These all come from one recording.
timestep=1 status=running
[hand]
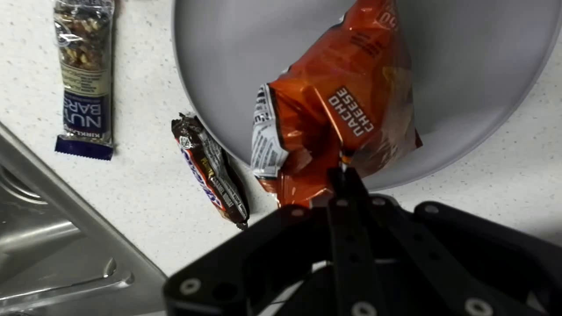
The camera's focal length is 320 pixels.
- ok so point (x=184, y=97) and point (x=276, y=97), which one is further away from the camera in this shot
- It would be point (x=184, y=97).
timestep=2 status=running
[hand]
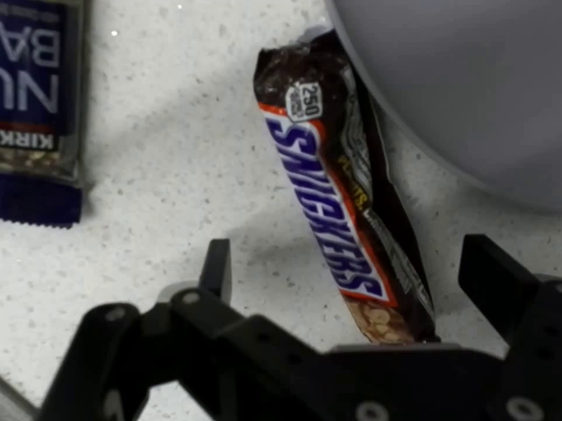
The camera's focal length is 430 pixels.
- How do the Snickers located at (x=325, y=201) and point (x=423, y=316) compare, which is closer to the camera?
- I'd say the Snickers located at (x=325, y=201).
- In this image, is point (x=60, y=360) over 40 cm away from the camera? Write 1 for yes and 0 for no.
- 0
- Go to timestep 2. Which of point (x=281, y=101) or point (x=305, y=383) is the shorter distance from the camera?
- Looks like point (x=305, y=383).
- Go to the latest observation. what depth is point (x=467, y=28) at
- Point (x=467, y=28) sits about 14.9 cm away.
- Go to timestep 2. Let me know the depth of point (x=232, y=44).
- Point (x=232, y=44) sits about 14.5 cm away.
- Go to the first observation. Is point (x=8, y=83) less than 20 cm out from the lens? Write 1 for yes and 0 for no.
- 0
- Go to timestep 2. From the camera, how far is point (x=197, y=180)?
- Around 16.2 cm.
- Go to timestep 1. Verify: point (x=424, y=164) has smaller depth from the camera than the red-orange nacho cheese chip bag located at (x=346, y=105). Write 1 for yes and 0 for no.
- 0
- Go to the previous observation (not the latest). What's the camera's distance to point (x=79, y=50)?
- Somewhere near 23.4 cm.
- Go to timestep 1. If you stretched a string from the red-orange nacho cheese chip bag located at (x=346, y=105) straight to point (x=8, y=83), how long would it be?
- Roughly 29.7 cm.
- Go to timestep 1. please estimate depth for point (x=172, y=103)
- It's about 27.9 cm away.
